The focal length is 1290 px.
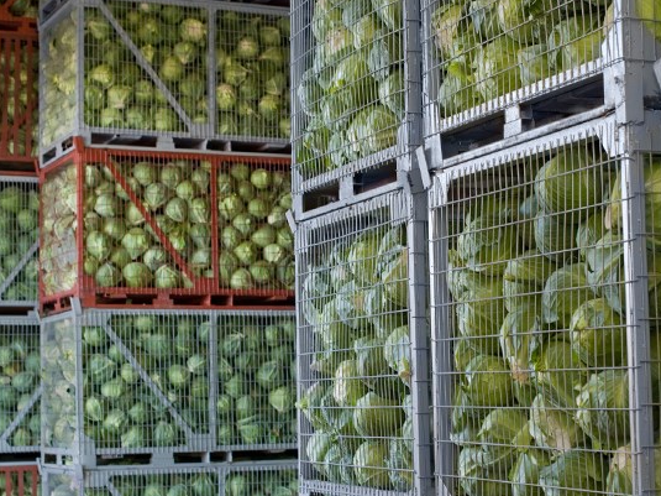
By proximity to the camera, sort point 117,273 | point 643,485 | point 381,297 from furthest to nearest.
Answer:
point 117,273 > point 381,297 > point 643,485

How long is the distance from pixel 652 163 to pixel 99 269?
6.54 meters

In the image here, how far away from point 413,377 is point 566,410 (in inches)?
45.4

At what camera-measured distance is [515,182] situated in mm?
4938

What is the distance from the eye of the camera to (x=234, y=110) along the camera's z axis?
10.5 meters

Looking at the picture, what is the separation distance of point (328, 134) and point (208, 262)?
416 centimetres

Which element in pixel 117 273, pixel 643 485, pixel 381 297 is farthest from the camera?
pixel 117 273

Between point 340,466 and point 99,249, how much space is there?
4.49 meters

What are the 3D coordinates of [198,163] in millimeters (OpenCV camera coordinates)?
(-1063, -676, 10451)

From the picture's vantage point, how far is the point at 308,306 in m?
6.49

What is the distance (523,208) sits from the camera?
15.3 feet

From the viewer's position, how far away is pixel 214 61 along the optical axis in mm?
10479

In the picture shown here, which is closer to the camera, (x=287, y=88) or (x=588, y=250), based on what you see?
(x=588, y=250)

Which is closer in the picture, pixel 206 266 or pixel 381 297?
pixel 381 297

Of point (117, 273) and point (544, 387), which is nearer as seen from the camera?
point (544, 387)

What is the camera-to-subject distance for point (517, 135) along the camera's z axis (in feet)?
15.5

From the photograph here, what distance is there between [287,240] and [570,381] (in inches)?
253

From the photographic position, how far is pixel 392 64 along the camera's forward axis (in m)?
5.73

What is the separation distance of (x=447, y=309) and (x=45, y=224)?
6.66 meters

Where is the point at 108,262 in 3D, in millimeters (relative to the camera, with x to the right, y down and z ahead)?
(-1719, 115, 10064)

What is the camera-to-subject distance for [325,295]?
20.5 ft

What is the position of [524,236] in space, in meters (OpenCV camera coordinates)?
(0.71, -0.04, 4.69)

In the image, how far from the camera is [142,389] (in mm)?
10110
